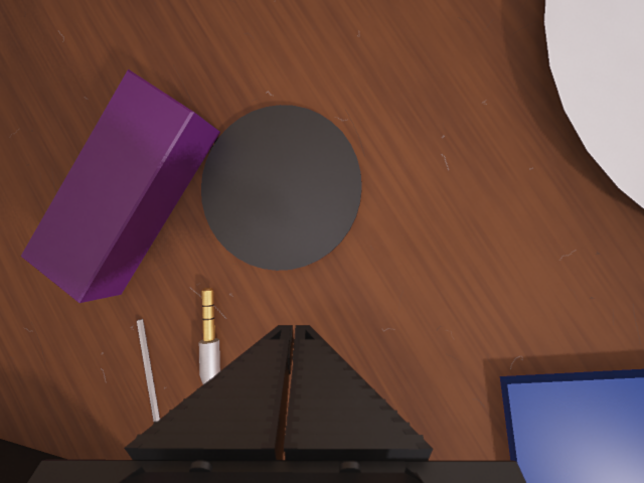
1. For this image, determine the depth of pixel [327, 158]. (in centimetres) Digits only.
17.1
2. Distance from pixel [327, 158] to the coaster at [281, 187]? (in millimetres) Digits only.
30
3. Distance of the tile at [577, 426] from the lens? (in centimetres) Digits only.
14.8
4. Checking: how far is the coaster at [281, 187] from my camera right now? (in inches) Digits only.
6.9
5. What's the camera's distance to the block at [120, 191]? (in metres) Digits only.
0.161
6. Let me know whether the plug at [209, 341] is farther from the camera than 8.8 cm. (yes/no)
yes
